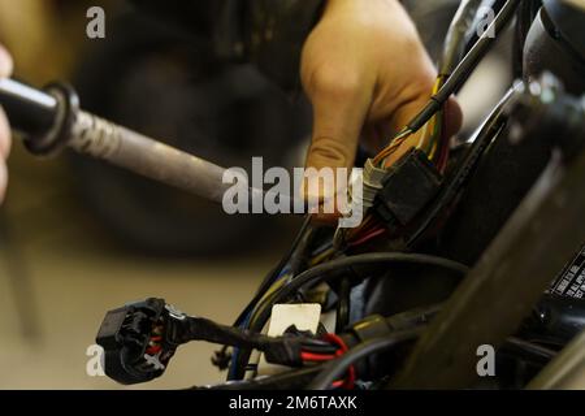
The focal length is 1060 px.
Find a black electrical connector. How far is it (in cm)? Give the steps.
Pixel: (169, 329)
Opposite edges: (96, 337), (333, 347)
Size in pixels = √((333 − 96)² + (347 − 337)²) = 237 px
True size ≈ 10.9 cm
Distance = focal length × true size / size in pixels = 1060 × 10.9 / 237 = 48.8 cm
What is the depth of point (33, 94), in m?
0.499
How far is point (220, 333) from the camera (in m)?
0.480
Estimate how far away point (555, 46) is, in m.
0.501
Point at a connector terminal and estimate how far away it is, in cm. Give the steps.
Pixel: (407, 189)
Opposite edges: (386, 225), (427, 156)
Size in pixels = √((427 − 386)² + (225 − 156)²) = 80 px
True size ≈ 4.0 cm
Distance = focal length × true size / size in pixels = 1060 × 4.0 / 80 = 53.0 cm
